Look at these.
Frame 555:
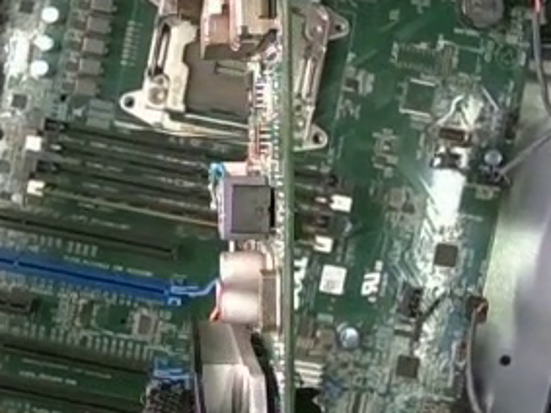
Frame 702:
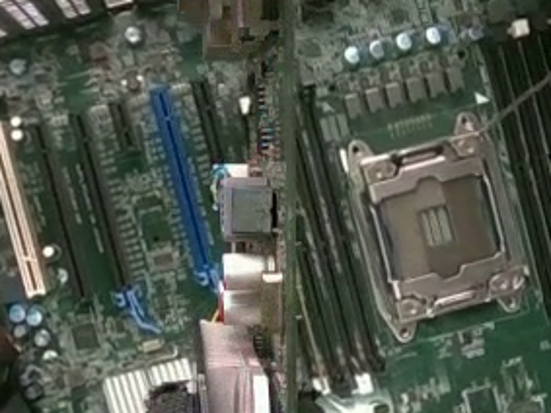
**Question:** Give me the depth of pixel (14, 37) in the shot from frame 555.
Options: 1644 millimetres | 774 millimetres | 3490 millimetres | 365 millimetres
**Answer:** 365 millimetres

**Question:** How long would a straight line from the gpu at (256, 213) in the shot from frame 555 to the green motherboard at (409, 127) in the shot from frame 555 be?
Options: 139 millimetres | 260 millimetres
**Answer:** 260 millimetres

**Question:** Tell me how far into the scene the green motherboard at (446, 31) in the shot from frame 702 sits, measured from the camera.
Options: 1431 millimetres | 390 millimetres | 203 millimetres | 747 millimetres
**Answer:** 390 millimetres

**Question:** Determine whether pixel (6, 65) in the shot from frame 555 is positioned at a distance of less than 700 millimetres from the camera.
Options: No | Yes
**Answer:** Yes

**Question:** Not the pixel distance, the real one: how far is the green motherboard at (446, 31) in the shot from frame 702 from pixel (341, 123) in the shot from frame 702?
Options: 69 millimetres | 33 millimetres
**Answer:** 69 millimetres

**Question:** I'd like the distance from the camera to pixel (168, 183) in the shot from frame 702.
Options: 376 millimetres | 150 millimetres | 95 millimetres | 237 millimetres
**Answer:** 376 millimetres

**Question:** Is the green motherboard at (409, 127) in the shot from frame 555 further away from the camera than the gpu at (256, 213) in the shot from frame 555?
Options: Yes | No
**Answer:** Yes

